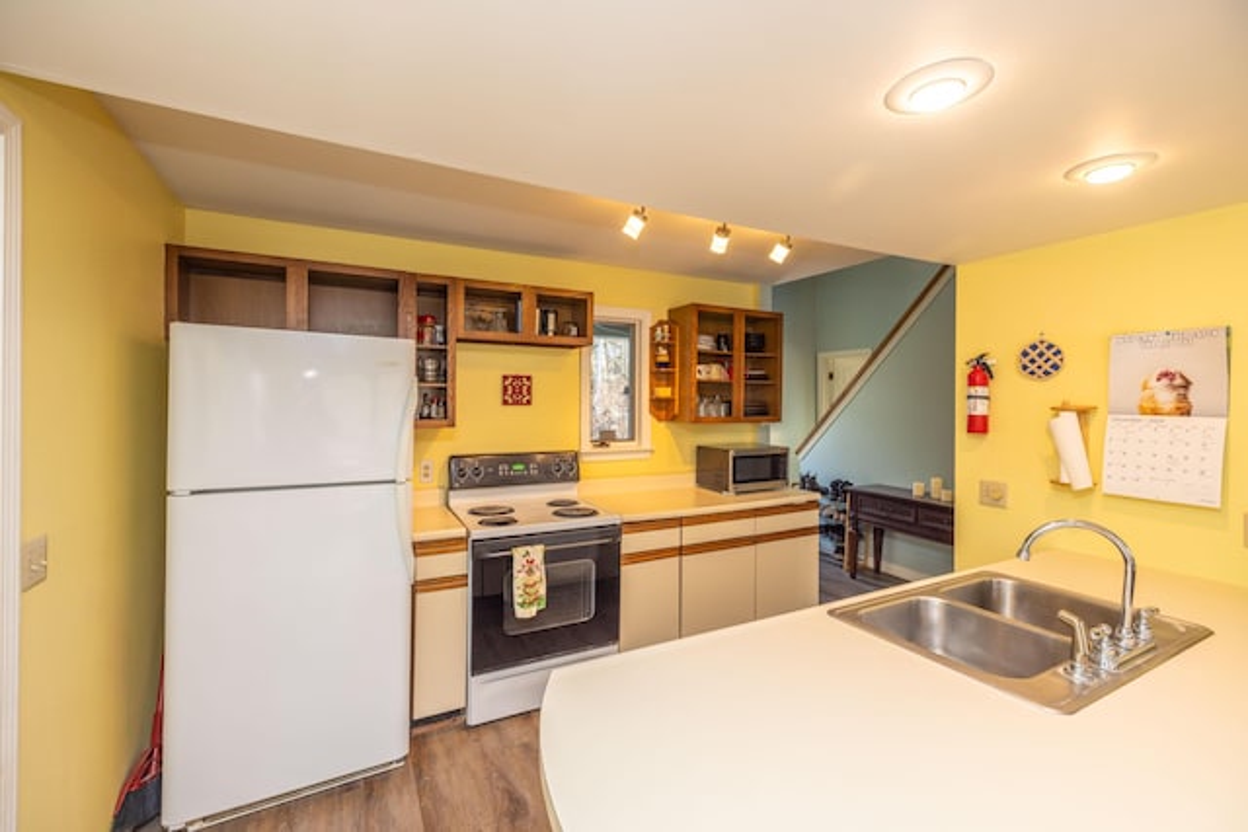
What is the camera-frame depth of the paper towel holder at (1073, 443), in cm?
214.1
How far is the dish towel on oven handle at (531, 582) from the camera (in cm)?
243.0
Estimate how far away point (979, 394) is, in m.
2.44
